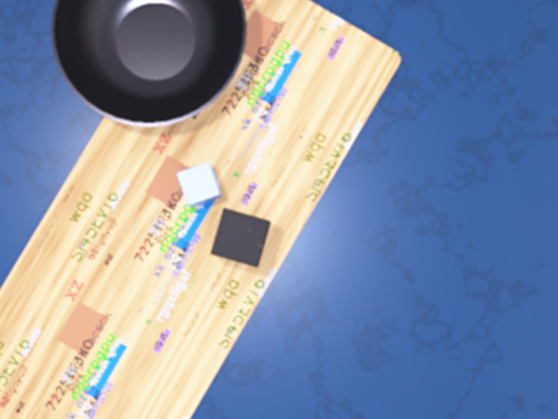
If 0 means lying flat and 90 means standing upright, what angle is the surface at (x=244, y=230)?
0°
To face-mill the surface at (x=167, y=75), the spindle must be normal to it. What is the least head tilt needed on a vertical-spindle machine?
3°
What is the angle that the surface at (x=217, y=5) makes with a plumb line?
42°
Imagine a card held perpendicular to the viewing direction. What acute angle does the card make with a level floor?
3°
